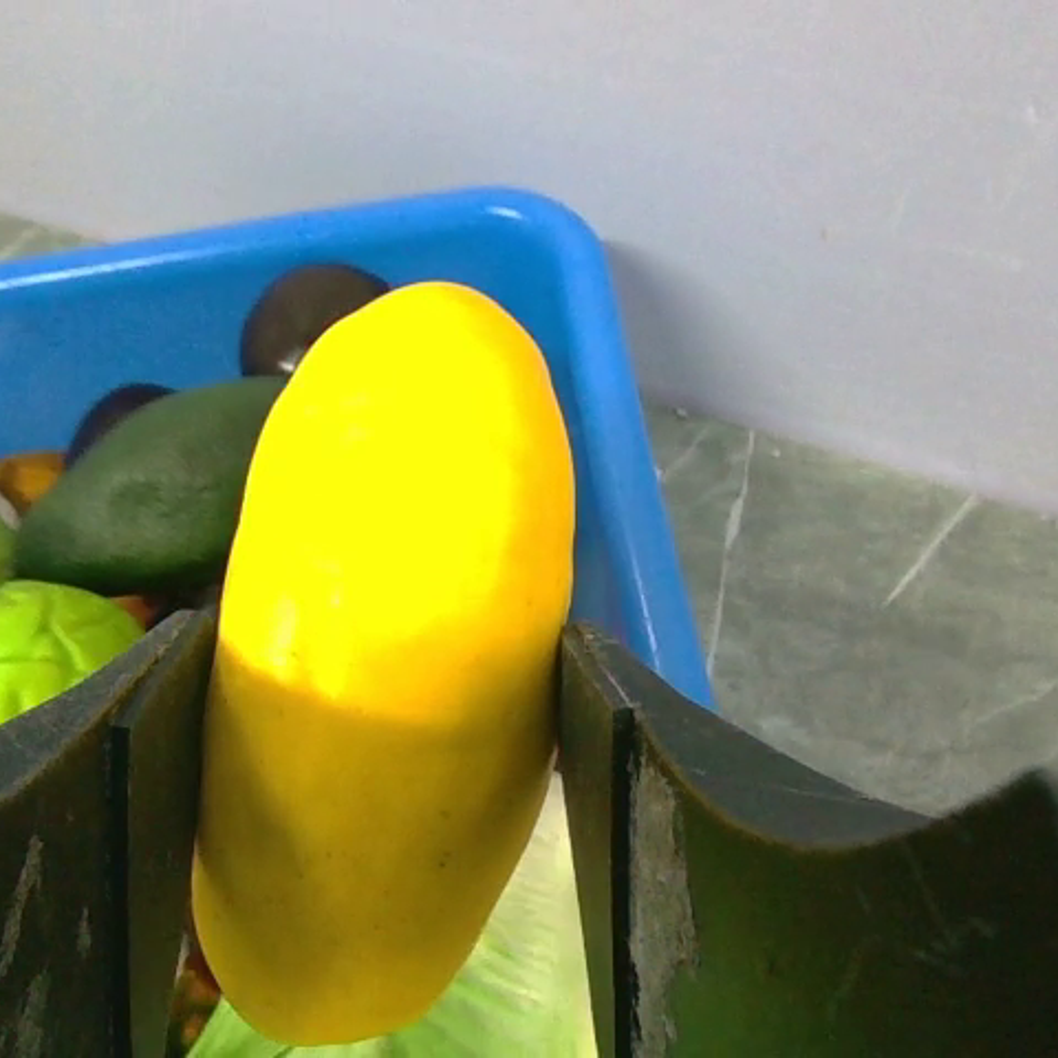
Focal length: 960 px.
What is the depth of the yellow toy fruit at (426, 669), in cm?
13.2
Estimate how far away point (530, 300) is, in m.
0.339
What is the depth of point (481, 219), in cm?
33.2
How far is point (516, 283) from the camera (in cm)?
33.9
